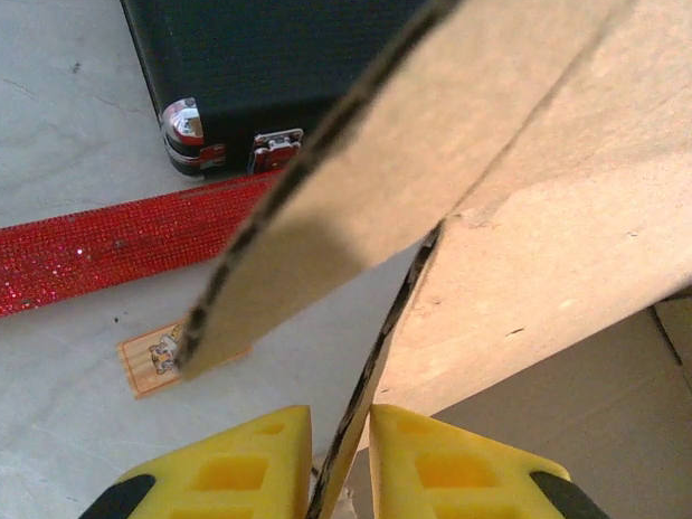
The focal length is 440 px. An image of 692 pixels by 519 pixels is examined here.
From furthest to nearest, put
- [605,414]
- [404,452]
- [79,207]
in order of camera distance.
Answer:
1. [605,414]
2. [79,207]
3. [404,452]

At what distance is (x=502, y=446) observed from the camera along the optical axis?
7.1cm

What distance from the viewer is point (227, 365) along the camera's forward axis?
0.233 meters

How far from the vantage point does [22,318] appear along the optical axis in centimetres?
21.0

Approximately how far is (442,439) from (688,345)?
347mm

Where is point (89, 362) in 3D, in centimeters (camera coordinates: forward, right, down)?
(21.4, -12.7, 5.1)

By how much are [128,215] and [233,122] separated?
0.213 ft

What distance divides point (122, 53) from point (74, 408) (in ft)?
0.669

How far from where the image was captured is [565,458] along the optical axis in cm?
27.7

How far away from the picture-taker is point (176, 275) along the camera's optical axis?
0.237 m

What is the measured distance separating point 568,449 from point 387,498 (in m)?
0.271

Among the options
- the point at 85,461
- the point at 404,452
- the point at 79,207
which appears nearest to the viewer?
the point at 404,452

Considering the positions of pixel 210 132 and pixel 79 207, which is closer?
pixel 210 132

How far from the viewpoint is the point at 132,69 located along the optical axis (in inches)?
10.23

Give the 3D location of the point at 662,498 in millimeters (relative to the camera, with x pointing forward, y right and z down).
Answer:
(297, 214, 161)

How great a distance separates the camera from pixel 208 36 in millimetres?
207

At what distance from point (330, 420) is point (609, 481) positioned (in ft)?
0.640

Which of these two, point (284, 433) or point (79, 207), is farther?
point (79, 207)

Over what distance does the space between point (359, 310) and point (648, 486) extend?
234 mm

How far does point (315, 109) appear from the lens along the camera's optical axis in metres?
0.221

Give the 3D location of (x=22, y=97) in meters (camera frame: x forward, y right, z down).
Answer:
(0.237, -0.179, -0.089)

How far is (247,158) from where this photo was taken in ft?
0.772

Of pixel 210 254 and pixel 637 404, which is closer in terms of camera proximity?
pixel 210 254
